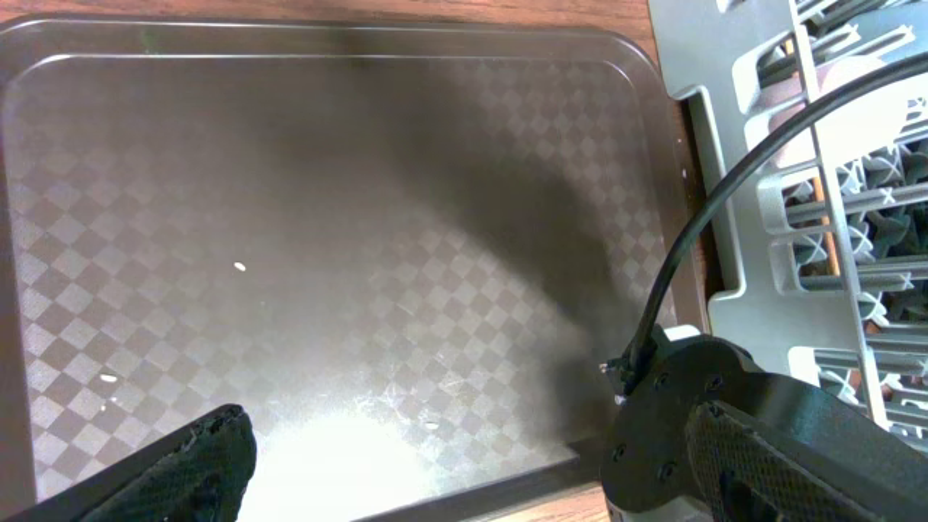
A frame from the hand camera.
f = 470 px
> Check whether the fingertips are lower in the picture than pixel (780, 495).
No
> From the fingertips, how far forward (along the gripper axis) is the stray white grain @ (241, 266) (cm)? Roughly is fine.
About 16 cm
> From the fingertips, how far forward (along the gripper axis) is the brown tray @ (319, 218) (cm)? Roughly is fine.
About 18 cm
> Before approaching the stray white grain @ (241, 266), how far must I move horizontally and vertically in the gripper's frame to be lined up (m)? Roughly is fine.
Left: 0.12 m / down: 0.04 m
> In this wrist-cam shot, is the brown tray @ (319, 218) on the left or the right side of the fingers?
Left
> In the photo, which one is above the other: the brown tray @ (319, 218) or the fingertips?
The brown tray @ (319, 218)
